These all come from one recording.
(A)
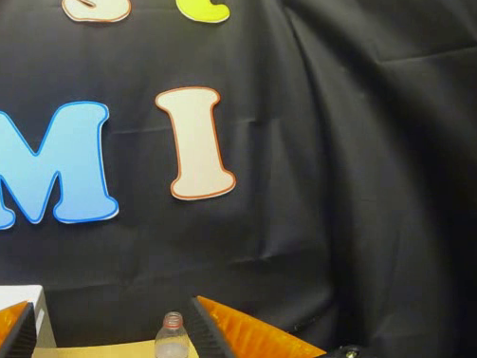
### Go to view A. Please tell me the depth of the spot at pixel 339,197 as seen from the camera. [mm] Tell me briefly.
I'd say 791 mm.

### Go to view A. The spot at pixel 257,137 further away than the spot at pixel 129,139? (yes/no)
yes

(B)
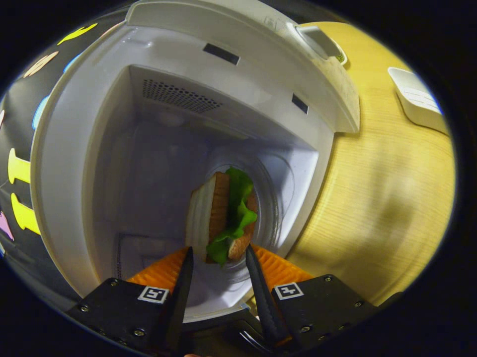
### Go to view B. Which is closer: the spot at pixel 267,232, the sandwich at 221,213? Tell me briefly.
the sandwich at 221,213

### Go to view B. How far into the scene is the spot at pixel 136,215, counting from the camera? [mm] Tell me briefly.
The camera is 259 mm from the spot at pixel 136,215.

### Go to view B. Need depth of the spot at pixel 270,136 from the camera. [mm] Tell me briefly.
Close to 147 mm.

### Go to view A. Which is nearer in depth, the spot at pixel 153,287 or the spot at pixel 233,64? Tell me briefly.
That would be the spot at pixel 153,287.

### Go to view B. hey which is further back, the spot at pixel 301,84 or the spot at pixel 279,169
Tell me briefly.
Looks like the spot at pixel 279,169.

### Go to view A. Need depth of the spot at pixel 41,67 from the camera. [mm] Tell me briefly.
Around 536 mm.

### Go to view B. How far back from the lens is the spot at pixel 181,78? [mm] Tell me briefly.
The spot at pixel 181,78 sits about 62 mm away.

